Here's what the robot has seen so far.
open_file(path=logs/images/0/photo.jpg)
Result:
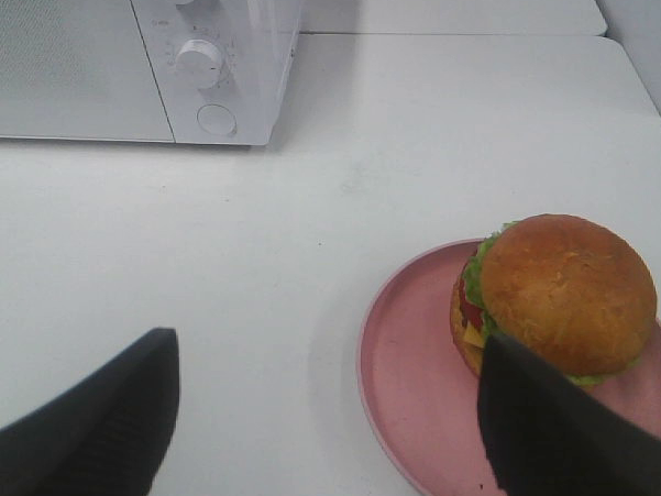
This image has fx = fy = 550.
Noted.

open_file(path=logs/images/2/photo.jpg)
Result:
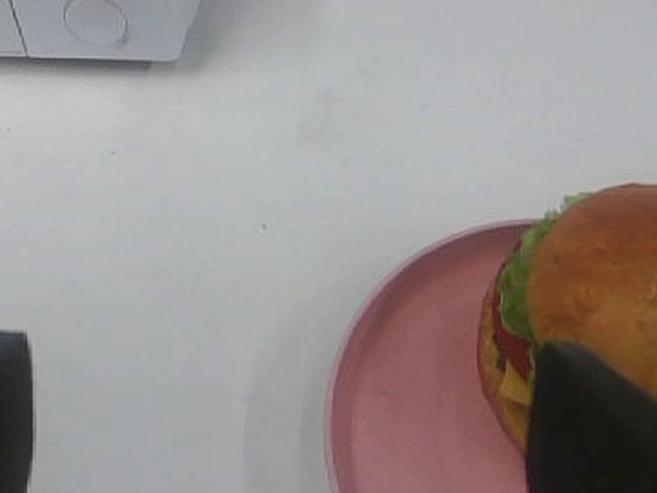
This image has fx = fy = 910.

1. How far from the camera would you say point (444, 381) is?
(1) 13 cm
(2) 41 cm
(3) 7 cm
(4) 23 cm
2
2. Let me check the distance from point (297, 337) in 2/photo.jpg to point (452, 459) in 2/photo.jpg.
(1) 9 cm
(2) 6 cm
1
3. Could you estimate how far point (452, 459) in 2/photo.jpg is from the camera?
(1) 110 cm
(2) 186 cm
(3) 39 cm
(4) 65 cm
3
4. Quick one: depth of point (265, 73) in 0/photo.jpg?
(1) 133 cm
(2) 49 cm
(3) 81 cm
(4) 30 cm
2
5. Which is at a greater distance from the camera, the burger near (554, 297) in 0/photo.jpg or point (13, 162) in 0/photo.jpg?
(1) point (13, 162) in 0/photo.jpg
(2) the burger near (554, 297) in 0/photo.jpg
1
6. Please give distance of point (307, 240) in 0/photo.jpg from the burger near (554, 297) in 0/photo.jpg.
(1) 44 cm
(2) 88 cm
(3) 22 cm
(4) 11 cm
3
